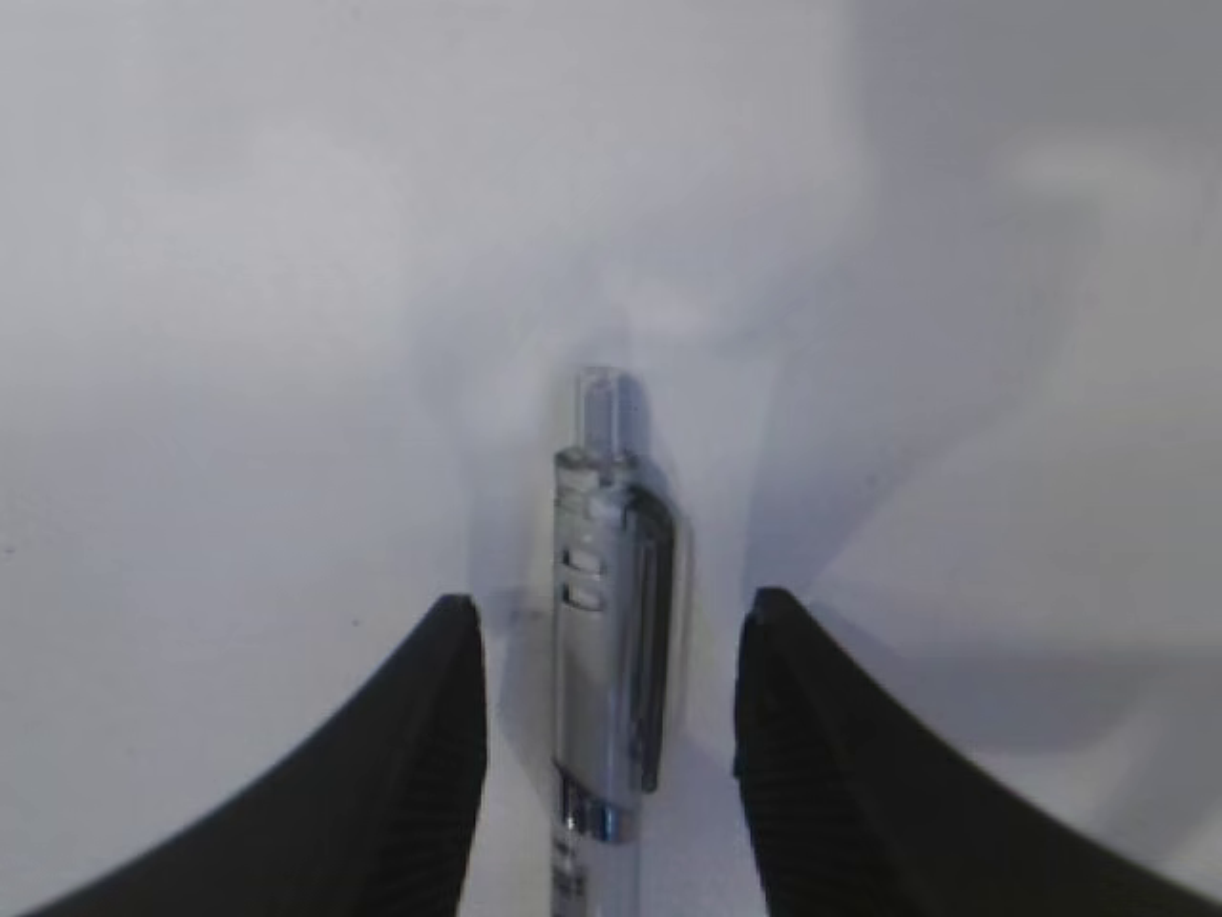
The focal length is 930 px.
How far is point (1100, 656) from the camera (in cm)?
12.9
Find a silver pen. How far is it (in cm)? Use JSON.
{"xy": [613, 524], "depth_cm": 11.9}
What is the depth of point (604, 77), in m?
0.117
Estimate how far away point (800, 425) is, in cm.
12.4
